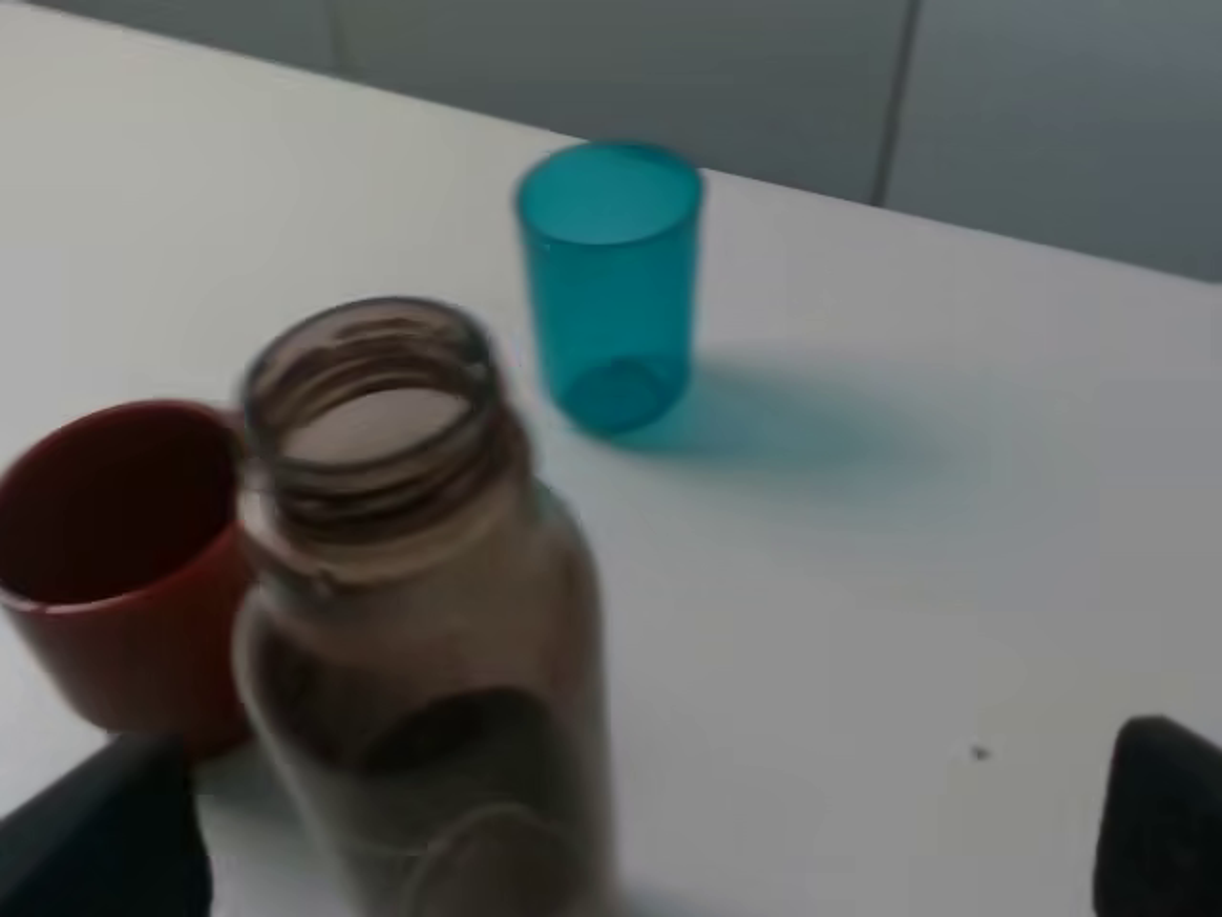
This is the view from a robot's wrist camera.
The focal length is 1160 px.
### Tell me how wide the teal cup seen at (611, 285) is.
6 centimetres

### Actual length of the teal cup seen at (611, 285), please.
11 centimetres

### dist the red cup seen at (113, 562) to the teal cup seen at (611, 285)?
18 centimetres

